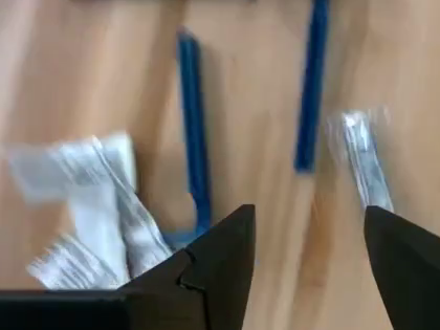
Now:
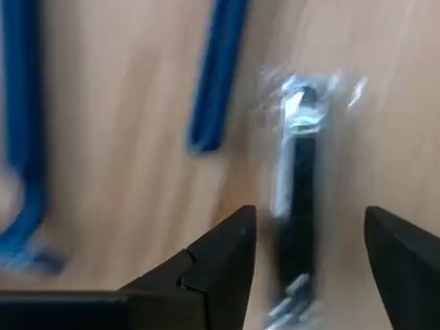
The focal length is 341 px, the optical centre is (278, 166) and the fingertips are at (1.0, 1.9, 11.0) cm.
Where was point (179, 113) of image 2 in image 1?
[285, 151]
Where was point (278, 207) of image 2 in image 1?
[349, 209]
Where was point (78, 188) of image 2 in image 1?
[226, 203]
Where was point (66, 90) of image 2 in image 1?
[218, 143]
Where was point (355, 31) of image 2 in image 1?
[384, 83]
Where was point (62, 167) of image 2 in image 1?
[216, 191]
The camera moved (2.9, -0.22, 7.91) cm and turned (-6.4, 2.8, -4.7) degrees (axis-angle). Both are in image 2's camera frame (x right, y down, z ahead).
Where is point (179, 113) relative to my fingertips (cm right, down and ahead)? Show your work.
Same point in image 1: (285, 151)
Lens distortion: small
Without the rotation = (285, 151) rotated by (6.4, -2.8, 4.7) degrees = (271, 112)
Shift in x = 271 - 179 = 92 px
Pixels from centre = 271 - 278 = -7 px
Depth = (focal length * move right - pixels from centre * move ahead) / shift = (341 * 2.9 - (-7) * 7.91) / 92 = (988.9 - (-55.37)) / 92 = 1044.27 / 92 = 11.4 cm
Right of the camera = (x - centre x) * depth / focal length = (179 - 278) * 11.4 / 341 = -3.3 cm
Down from the camera = (y - centre y) * depth / focal length = (113 - 166) * 11.4 / 341 = -1.8 cm
Offset = (right, down, depth) - fingertips = (-3.3, -1.8, 11.4) - (1.0, 1.9, 11.0) = (-4.3, -3.7, 0.4) cm
Would closing now pinch that exact spot? no
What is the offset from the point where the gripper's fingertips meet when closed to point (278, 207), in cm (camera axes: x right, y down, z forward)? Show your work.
Same point in image 1: (349, 209)
Lens distortion: small
Without the rotation = (349, 209) rotated by (6.4, -2.8, 4.7) degrees = (329, 175)
Shift in x = 329 - 278 = 51 px
Pixels from centre = 329 - 278 = 51 px
Depth = (focal length * move right - pixels from centre * move ahead) / shift = (341 * 2.9 - 51 * 7.91) / 51 = (988.9 - 403.41) / 51 = 585.49 / 51 = 11.5 cm
Right of the camera = (x - centre x) * depth / focal length = (278 - 278) * 11.5 / 341 = 0.0 cm
Down from the camera = (y - centre y) * depth / focal length = (207 - 166) * 11.5 / 341 = 1.4 cm
Offset = (right, down, depth) - fingertips = (0.0, 1.4, 11.5) - (1.0, 1.9, 11.0) = (-1.0, -0.5, 0.5) cm
Would closing now pinch that exact spot? maybe
